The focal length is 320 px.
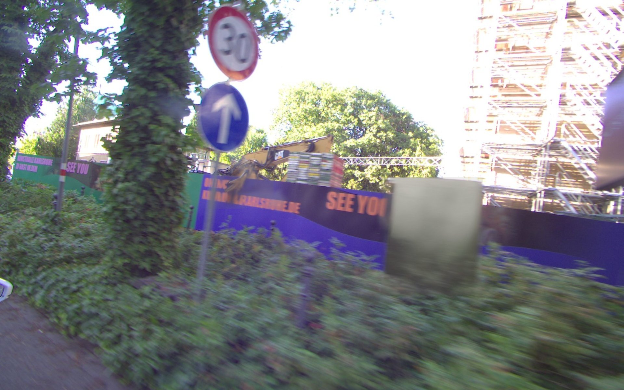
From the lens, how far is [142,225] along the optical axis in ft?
11.8

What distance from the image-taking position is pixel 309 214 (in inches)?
271

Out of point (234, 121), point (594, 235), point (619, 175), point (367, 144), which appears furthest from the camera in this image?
point (367, 144)

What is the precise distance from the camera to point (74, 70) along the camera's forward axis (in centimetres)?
332

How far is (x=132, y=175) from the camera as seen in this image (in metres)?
3.55

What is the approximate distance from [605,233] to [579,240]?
0.40 meters

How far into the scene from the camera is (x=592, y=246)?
5.19 m

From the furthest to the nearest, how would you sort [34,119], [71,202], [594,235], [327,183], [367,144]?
[367,144] → [34,119] → [71,202] → [327,183] → [594,235]

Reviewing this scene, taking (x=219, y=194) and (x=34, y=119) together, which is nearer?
(x=219, y=194)

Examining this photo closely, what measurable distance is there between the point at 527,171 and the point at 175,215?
18107 mm

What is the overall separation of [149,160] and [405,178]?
3878cm

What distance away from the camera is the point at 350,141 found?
125 feet

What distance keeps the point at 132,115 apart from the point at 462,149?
17061 mm

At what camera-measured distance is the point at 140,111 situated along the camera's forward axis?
353 cm

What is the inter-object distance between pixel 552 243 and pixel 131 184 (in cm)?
623

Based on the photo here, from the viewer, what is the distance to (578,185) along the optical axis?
1566 cm

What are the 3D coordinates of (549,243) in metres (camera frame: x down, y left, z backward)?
(0.63, -3.90, -5.30)

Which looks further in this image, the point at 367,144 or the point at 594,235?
the point at 367,144

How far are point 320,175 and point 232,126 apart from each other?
443 centimetres

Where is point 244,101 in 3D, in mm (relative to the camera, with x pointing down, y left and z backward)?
(-895, 627, -2922)

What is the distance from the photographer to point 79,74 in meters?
3.21

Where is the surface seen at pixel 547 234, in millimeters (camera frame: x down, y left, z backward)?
(485, -3872, -5311)

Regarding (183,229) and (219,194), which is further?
(219,194)
